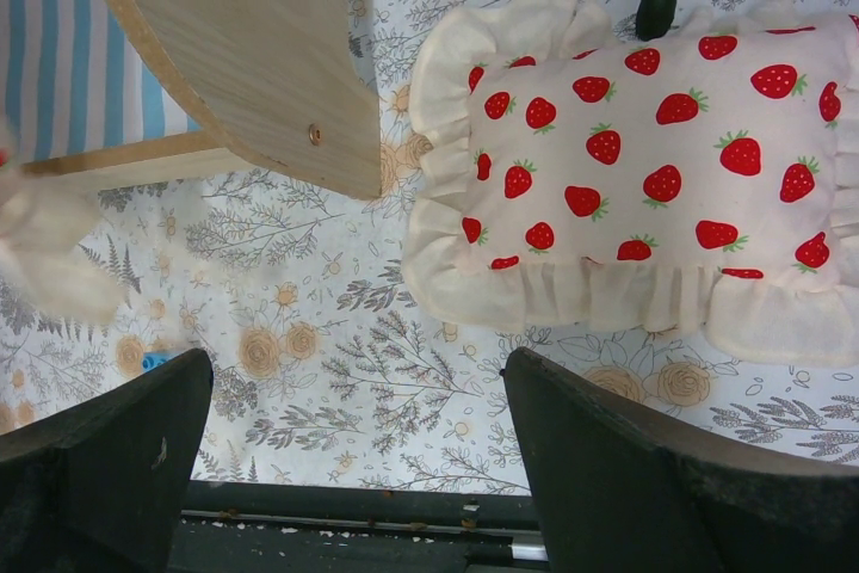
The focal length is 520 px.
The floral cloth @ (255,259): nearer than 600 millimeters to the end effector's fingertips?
Yes
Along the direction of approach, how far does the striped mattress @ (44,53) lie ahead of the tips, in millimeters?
About 318 millimeters, forward only.
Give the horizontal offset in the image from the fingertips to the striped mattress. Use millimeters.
Around 247 millimeters left.
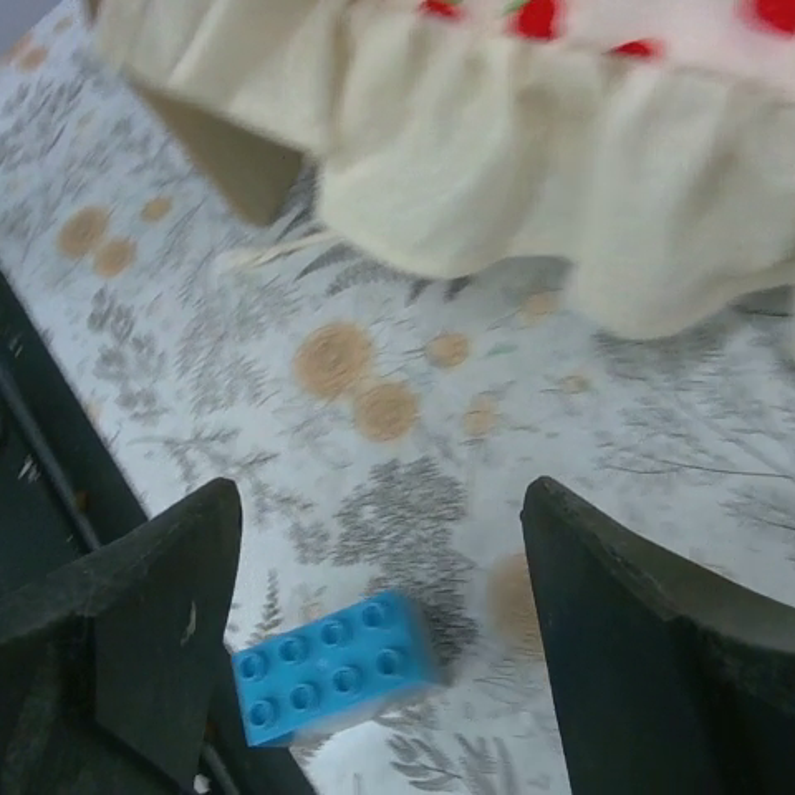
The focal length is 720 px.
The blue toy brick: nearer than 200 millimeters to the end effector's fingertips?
Yes
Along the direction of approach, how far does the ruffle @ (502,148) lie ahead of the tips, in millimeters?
About 122 millimeters, forward only.
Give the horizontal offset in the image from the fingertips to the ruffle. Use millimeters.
Around 37 millimeters right.
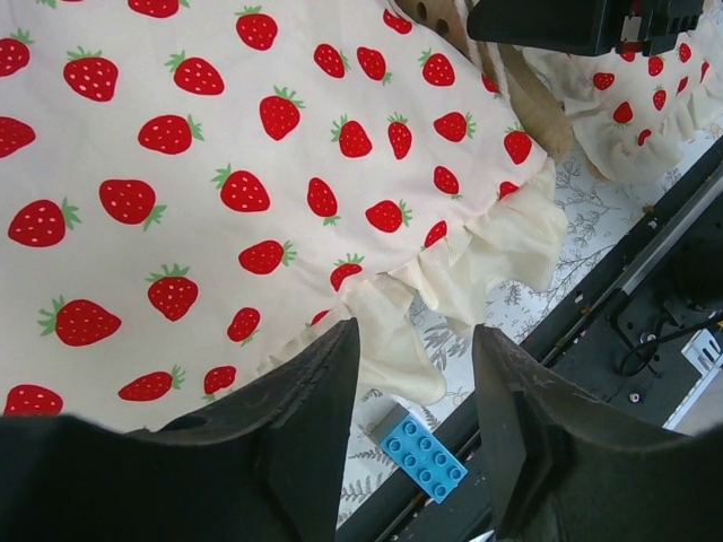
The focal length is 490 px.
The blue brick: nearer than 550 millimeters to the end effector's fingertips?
Yes
